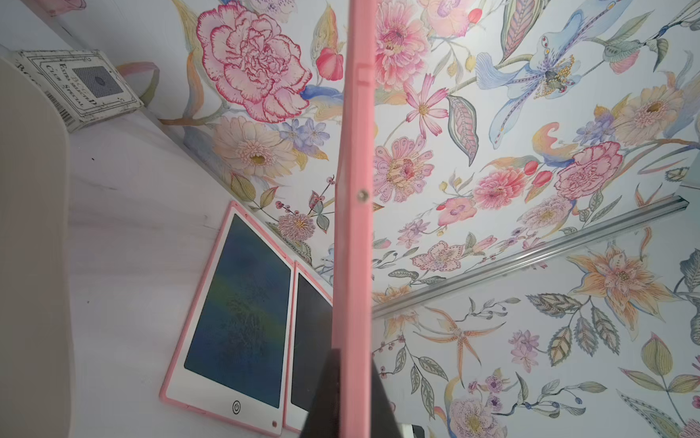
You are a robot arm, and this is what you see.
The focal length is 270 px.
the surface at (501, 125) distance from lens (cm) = 49
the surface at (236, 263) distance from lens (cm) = 41
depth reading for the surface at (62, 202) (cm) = 17
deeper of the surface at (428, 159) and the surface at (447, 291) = surface at (447, 291)
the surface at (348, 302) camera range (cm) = 6
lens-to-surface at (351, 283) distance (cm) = 6
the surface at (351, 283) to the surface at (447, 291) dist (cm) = 89
